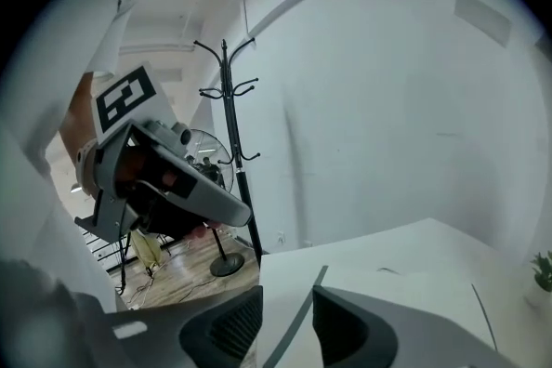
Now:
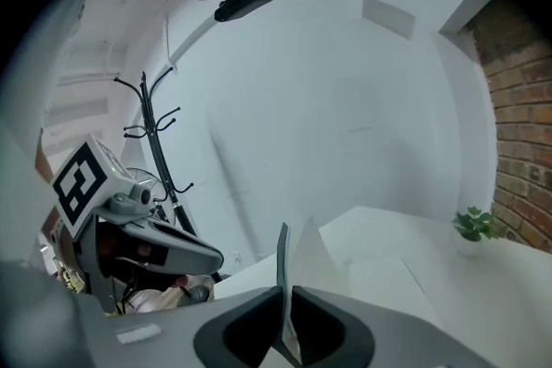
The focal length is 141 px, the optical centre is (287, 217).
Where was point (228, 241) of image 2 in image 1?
[277, 219]
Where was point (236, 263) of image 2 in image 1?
[278, 243]
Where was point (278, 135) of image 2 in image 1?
[359, 121]
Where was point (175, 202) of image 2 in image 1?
[239, 167]
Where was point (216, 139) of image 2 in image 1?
[291, 116]
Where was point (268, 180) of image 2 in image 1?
[337, 167]
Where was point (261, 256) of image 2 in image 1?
[306, 244]
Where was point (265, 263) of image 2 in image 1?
[324, 249]
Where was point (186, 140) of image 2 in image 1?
[259, 113]
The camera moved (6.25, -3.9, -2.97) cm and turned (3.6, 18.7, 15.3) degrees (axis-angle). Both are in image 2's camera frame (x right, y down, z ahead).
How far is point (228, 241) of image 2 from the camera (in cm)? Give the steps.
Same point in image 1: (277, 219)
Lens distortion: small
With the camera's turn undone = (277, 219) rotated by (-3.6, -18.7, -15.3) degrees = (231, 238)
Disparity in x = 231 - 228 = 3 px, too small to triangulate
Depth by eye ≈ 112.3 cm
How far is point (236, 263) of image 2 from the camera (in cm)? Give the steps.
Same point in image 1: (278, 243)
Lens distortion: small
With the camera's turn undone = (278, 243) rotated by (-3.6, -18.7, -15.3) degrees = (239, 262)
Disparity in x = 239 - 236 = 3 px, too small to triangulate
Depth by eye ≈ 121.9 cm
